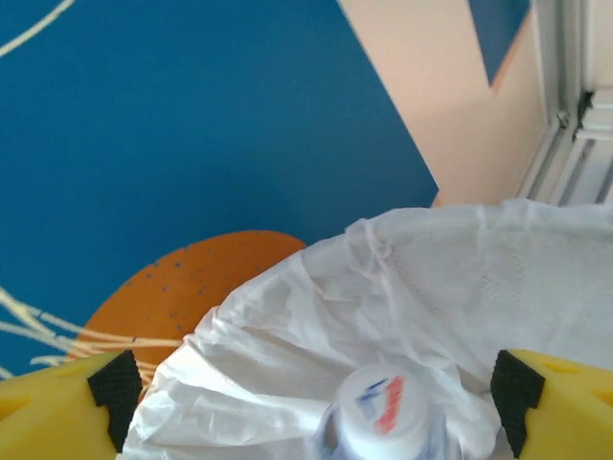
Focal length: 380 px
Who's closer to the camera, the white bag at pixel [460, 278] or pixel [595, 250]? -> Pixel [595, 250].
Between pixel [585, 286] and pixel [554, 402], which is at greater depth? -> My answer is pixel [585, 286].
i need the depth for pixel [222, 383]
Round it. -> Estimated at 6 in.
Which sits closer to the camera, pixel [99, 228] or pixel [577, 100], in this frame? -> pixel [99, 228]
Estimate how far from the lens pixel [519, 140] is. Round it. -> Close to 16 in.
